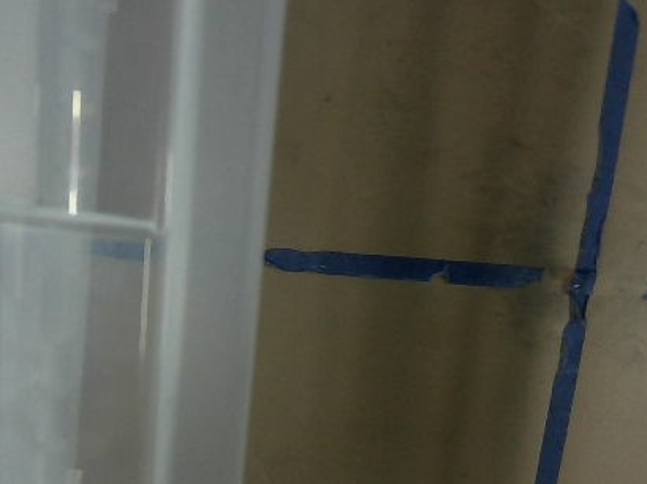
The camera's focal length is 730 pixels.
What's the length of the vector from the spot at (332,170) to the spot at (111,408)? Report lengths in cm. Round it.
About 14 centimeters.
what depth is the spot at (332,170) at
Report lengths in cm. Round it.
About 30 centimeters.
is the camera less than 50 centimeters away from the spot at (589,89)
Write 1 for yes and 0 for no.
1
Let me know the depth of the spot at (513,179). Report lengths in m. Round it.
About 0.30 meters from the camera.
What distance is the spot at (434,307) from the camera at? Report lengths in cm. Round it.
31 centimeters.
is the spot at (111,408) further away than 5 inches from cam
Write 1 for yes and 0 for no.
1
